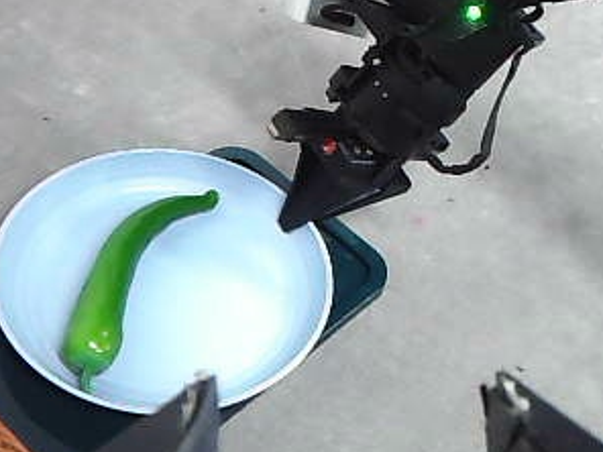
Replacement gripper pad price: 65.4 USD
Looking at this photo, what's the depth of the plate seen at [241, 320], in inches? Return JSON.

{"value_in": 22.9}

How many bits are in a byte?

Eight bits

Of point [512, 302] and point [239, 440], which one is farther from the camera? Return JSON.

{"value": "point [512, 302]"}

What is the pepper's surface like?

Smooth and shiny

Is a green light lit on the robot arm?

Yes, it's lit.

depth of point [398, 343]
[inches] Return JSON.

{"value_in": 23.3}

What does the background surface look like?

It is a plain grey surface that looks like concrete.

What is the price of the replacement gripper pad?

The replacement gripper pad costs 65.4 USD.

Along the viewing direction, how far away is point [416, 271], in inches? Return JSON.

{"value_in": 25.0}

